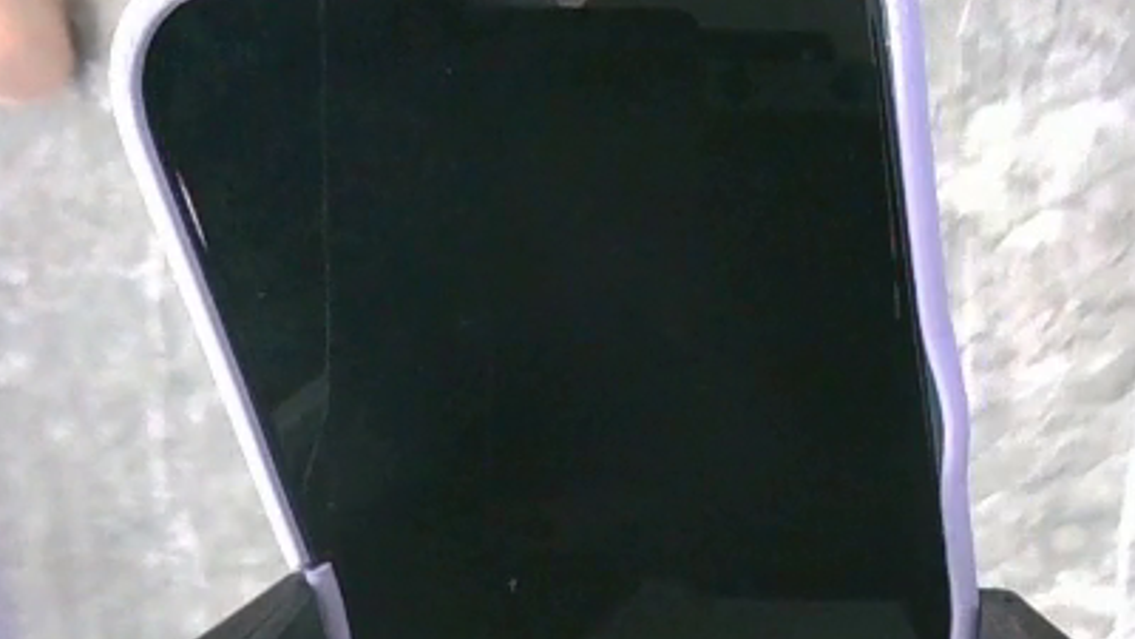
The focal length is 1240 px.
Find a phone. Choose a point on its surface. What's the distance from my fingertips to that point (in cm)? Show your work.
Where the fingertips would meet: pixel (661, 606), depth ≈ 14.9 cm
Phone: pixel (523, 109), depth ≈ 11.4 cm
Ahead = object depth - fingertip depth = 11.4 - 14.9 = -3.5 cm
Right of the fingertips ≈ -1.2 cm
Down from the fingertips ≈ -5.0 cm
Straight-line distance = sqrt(ahead^2 + right^2 + down^2) = sqrt((-3.5)^2 + (-1.2)^2 + (-5.0)^2) = 6.2 cm
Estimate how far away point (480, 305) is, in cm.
12.3
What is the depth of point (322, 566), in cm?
13.4
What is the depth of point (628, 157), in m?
0.12
